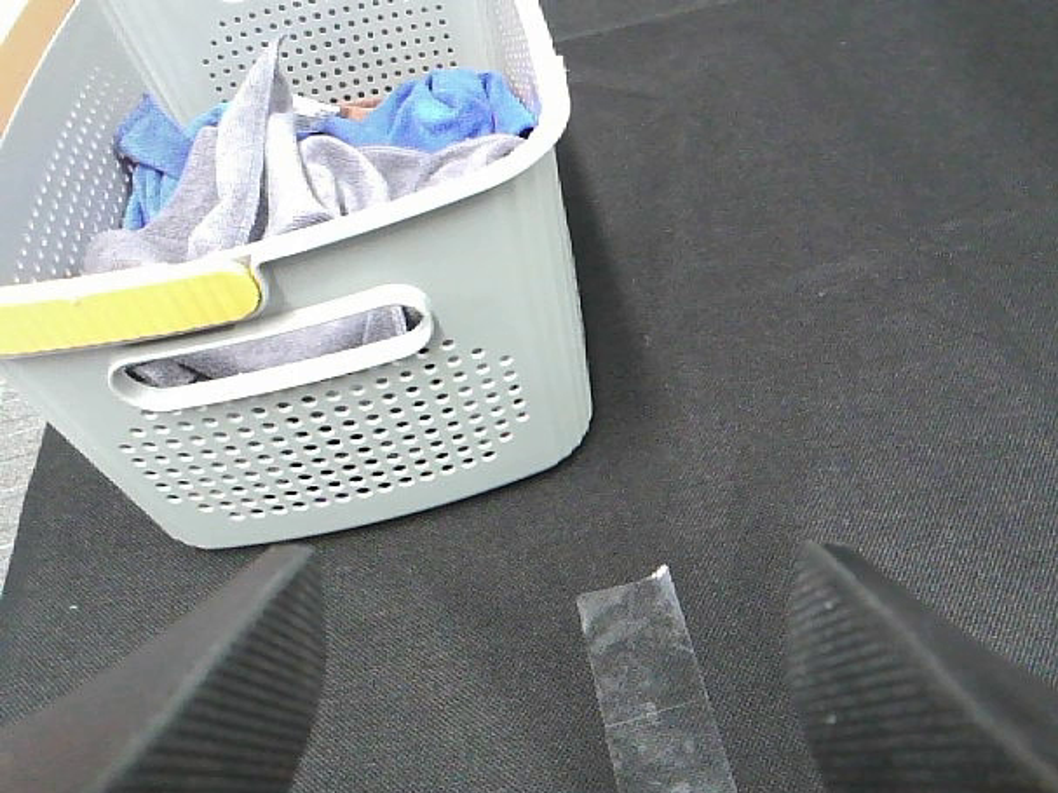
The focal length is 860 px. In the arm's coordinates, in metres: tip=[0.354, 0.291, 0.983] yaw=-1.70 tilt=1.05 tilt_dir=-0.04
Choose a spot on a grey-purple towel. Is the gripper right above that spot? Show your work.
Grey-purple towel: at (333, 183)
Going straight down, the gripper lands: below the image
Gap right in the image: about -0.133 m
Gap up in the image: about 0.307 m
Image right, in the arm's axes = (cos(yaw), sin(yaw)) = (cos(-1.70), sin(-1.70)) = (-0.129, -0.992)
Image up, in the arm's axes = (-sin(yaw), cos(yaw)) = (0.992, -0.129)
Move = gap right * image right + gap up * image up = -0.133 * (-0.129, -0.992) + 0.307 * (0.992, -0.129) = (0.322, 0.092) m
Goal = tip + move = (0.354, 0.291) + (0.322, 0.092) = (0.676, 0.383) m
Distance to move = sqrt(0.322^2 + 0.092^2) = 0.335 m
Lined up (within 0.02 m)? 0.335 >= 0.02, so no
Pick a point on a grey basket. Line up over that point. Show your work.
Grey basket: at (351, 438)
Going straight down, the gripper lands: below the image
Gap right in the image: about -0.111 m
Gap up in the image: about 0.164 m
Image right, in the arm's axes = (cos(yaw), sin(yaw)) = (cos(-1.70), sin(-1.70)) = (-0.129, -0.992)
Image up, in the arm's axes = (-sin(yaw), cos(yaw)) = (0.992, -0.129)
Move = gap right * image right + gap up * image up = -0.111 * (-0.129, -0.992) + 0.164 * (0.992, -0.129) = (0.177, 0.089) m
Goal = tip + move = (0.354, 0.291) + (0.177, 0.089) = (0.531, 0.380) m
Distance to move = sqrt(0.177^2 + 0.089^2) = 0.198 m
Lined up already (within 0.02 m)? 0.198 >= 0.02, so no
